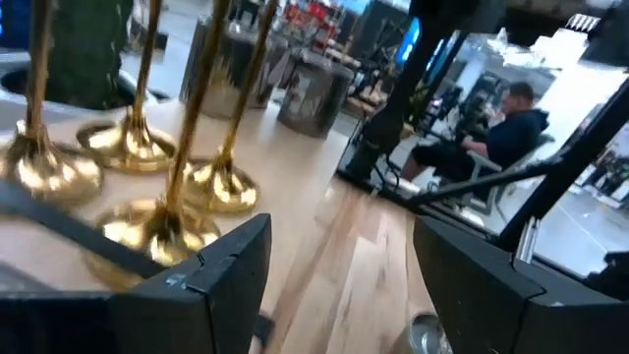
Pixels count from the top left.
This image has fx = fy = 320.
Looking through the camera, the surface at <70, 64> is about 28 centimeters away.
Looking through the camera, the surface at <310, 146> is about 42 centimeters away.
In the depth comparison of the surface at <187, 190> and the surface at <247, 117>, the closer one is the surface at <187, 190>.
The camera sees the surface at <460, 339> at a depth of 8 centimeters.
From where the picture was taken, the surface at <324, 104> is about 41 centimeters away.
